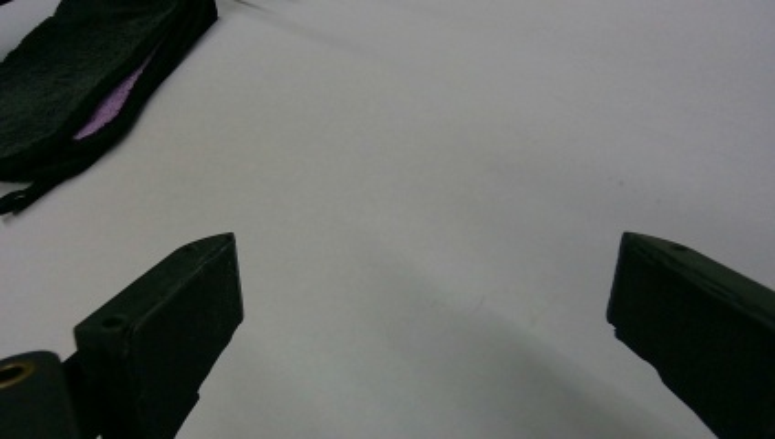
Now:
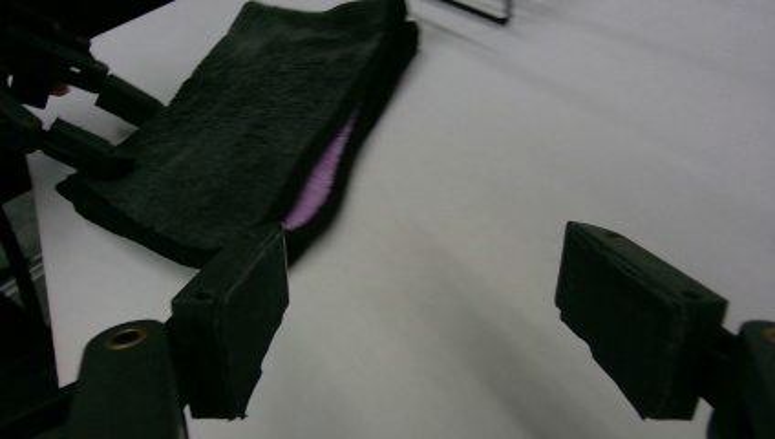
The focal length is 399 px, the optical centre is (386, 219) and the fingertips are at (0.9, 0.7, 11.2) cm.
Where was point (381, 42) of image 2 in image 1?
[174, 9]
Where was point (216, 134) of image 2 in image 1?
[29, 85]
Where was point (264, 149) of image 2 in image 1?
[65, 89]
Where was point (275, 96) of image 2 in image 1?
[84, 55]
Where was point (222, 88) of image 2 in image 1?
[40, 54]
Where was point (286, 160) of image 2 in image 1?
[81, 93]
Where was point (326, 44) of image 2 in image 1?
[132, 14]
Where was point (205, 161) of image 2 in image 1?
[15, 105]
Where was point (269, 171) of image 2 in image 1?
[66, 102]
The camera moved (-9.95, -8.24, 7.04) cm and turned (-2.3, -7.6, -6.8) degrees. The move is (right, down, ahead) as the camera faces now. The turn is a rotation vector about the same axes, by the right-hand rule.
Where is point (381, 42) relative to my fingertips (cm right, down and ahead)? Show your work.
Match in image 1: (174, 9)
Lens distortion: small
With the camera's turn undone = (174, 9) rotated by (2.3, 7.6, 6.8) degrees = (259, -20)
Shift in x = 259 - 381 = -122 px
Pixels from centre = 259 - 386 = -127 px
Depth = (focal length * move right - pixels from centre * move ahead) / shift = (399 * (-9.95) - (-127) * 7.04) / (-122) = (-3970.05 - (-894.08)) / (-122) = -3075.97 / (-122) = 25.2 cm
Right of the camera = (x - centre x) * depth / focal length = (381 - 386) * 25.2 / 399 = -0.3 cm
Down from the camera = (y - centre y) * depth / focal length = (42 - 219) * 25.2 / 399 = -11.2 cm
From the fingertips = (right, down, depth) - fingertips = (-0.3, -11.2, 25.2) - (0.9, 0.7, 11.2) = (-1.2, -11.9, 14.0) cm
Between the fingers? no
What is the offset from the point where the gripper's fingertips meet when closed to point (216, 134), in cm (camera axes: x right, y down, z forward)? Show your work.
Match in image 1: (29, 85)
Lens distortion: small
With the camera's turn undone = (29, 85) rotated by (2.3, 7.6, 6.8) degrees = (127, 46)
Shift in x = 127 - 216 = -89 px
Pixels from centre = 127 - 386 = -259 px
Depth = (focal length * move right - pixels from centre * move ahead) / shift = (399 * (-9.95) - (-259) * 7.04) / (-89) = (-3970.05 - (-1823.36)) / (-89) = -2146.69 / (-89) = 24.1 cm
Right of the camera = (x - centre x) * depth / focal length = (216 - 386) * 24.1 / 399 = -10.3 cm
Down from the camera = (y - centre y) * depth / focal length = (134 - 219) * 24.1 / 399 = -5.1 cm
From the fingertips = (right, down, depth) - fingertips = (-10.3, -5.1, 24.1) - (0.9, 0.7, 11.2) = (-11.2, -5.8, 12.9) cm
Between the fingers? no
